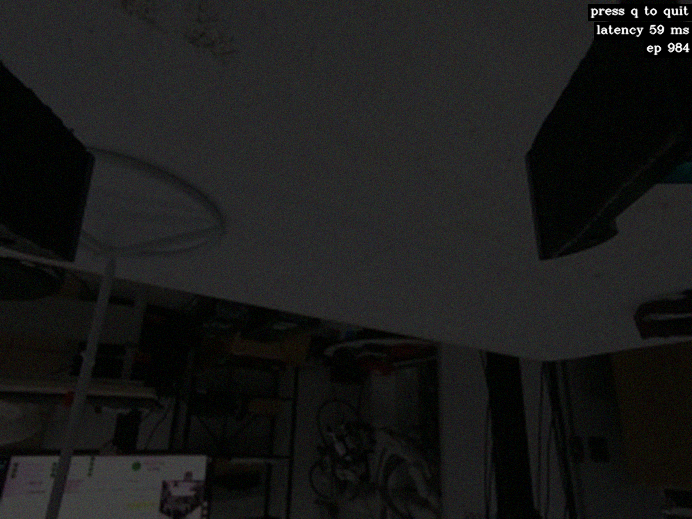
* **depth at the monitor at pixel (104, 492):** 1.49 m
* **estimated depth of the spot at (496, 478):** 1.40 m
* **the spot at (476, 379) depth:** 2.45 m
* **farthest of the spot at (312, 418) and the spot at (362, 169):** the spot at (312, 418)
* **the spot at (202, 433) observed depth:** 3.09 m
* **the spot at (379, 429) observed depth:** 2.99 m
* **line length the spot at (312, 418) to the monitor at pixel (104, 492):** 2.16 m
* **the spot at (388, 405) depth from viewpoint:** 3.23 m
